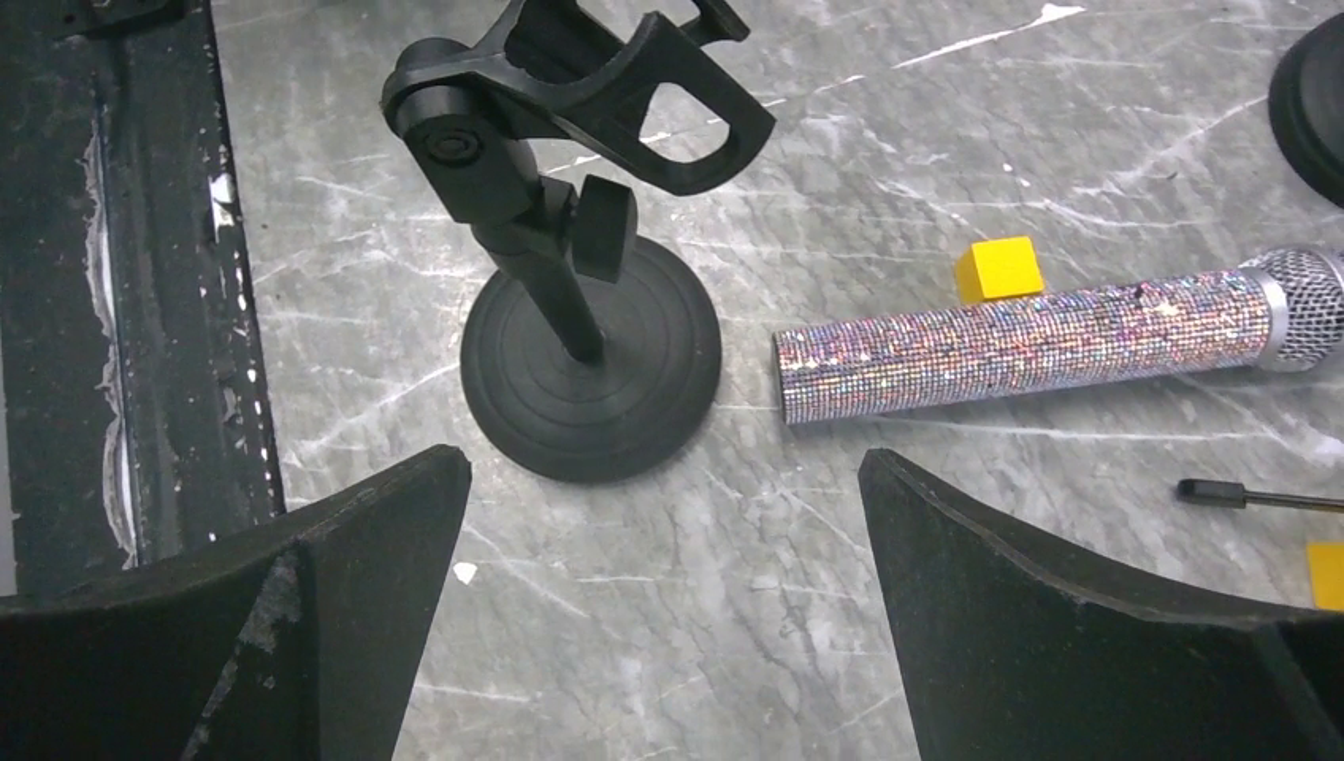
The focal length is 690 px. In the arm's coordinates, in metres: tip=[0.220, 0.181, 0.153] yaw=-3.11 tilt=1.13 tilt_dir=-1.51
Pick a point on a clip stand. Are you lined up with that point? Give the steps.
Clip stand: at (595, 349)
Going straight down, the gripper lands at: (694, 510)
Error right in the picture: about -0.040 m
Error up in the picture: about 0.063 m
Picture right, in the arm's axes = (cos(yaw), sin(yaw)) = (cos(-3.11), sin(-3.11)) = (-1.000, -0.032)
Picture up, in the arm's axes = (-sin(yaw), cos(yaw)) = (0.032, -1.000)
Move = error right * picture right + error up * picture up = -0.040 * (-1.000, -0.032) + 0.063 * (0.032, -1.000) = (0.042, -0.062) m
Goal = tip + move = (0.220, 0.181) + (0.042, -0.062) = (0.262, 0.119) m
Distance to move = sqrt(0.042^2 + (-0.062)^2) = 0.075 m
Lined up (within 0.02 m)? 0.075 >= 0.02, so no
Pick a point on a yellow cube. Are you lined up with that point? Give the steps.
Yellow cube: at (996, 270)
Going straight down, the gripper lands at: (694, 510)
Error right in the picture: about 0.127 m
Error up in the picture: about 0.095 m
Picture right, in the arm's axes = (cos(yaw), sin(yaw)) = (cos(-3.11), sin(-3.11)) = (-1.000, -0.032)
Picture up, in the arm's axes = (-sin(yaw), cos(yaw)) = (0.032, -1.000)
Move = error right * picture right + error up * picture up = 0.127 * (-1.000, -0.032) + 0.095 * (0.032, -1.000) = (-0.124, -0.099) m
Goal = tip + move = (0.220, 0.181) + (-0.124, -0.099) = (0.096, 0.082) m
Distance to move = sqrt((-0.124)^2 + (-0.099)^2) = 0.159 m
Lined up (within 0.02 m)? 0.159 >= 0.02, so no
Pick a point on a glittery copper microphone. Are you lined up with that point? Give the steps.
Glittery copper microphone: at (1257, 313)
Going straight down, the gripper lands at: (694, 510)
Error right in the picture: about 0.213 m
Error up in the picture: about 0.067 m
Picture right, in the arm's axes = (cos(yaw), sin(yaw)) = (cos(-3.11), sin(-3.11)) = (-1.000, -0.032)
Picture up, in the arm's axes = (-sin(yaw), cos(yaw)) = (0.032, -1.000)
Move = error right * picture right + error up * picture up = 0.213 * (-1.000, -0.032) + 0.067 * (0.032, -1.000) = (-0.211, -0.074) m
Goal = tip + move = (0.220, 0.181) + (-0.211, -0.074) = (0.009, 0.107) m
Distance to move = sqrt((-0.211)^2 + (-0.074)^2) = 0.224 m
Lined up (within 0.02 m)? 0.224 >= 0.02, so no
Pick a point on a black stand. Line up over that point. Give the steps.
Black stand: at (1308, 75)
Going straight down, the gripper lands at: (694, 510)
Error right in the picture: about 0.279 m
Error up in the picture: about 0.190 m
Picture right, in the arm's axes = (cos(yaw), sin(yaw)) = (cos(-3.11), sin(-3.11)) = (-1.000, -0.032)
Picture up, in the arm's axes = (-sin(yaw), cos(yaw)) = (0.032, -1.000)
Move = error right * picture right + error up * picture up = 0.279 * (-1.000, -0.032) + 0.190 * (0.032, -1.000) = (-0.273, -0.199) m
Goal = tip + move = (0.220, 0.181) + (-0.273, -0.199) = (-0.053, -0.018) m
Distance to move = sqrt((-0.273)^2 + (-0.199)^2) = 0.338 m
Lined up before moving (within 0.02 m)? 0.338 >= 0.02, so no
